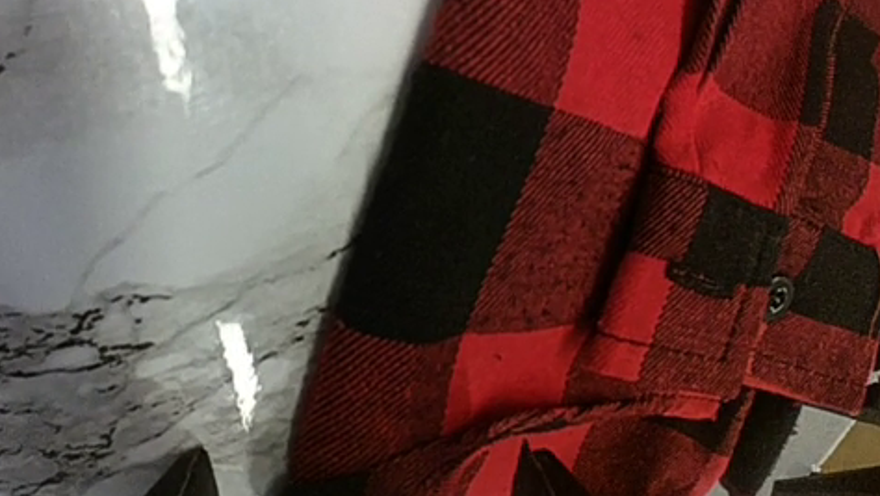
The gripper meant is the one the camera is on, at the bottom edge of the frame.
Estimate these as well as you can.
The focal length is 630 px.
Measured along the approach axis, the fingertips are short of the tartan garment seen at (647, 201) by 3.6 cm.
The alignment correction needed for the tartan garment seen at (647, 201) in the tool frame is 5.4 cm to the right and 3.3 cm up.
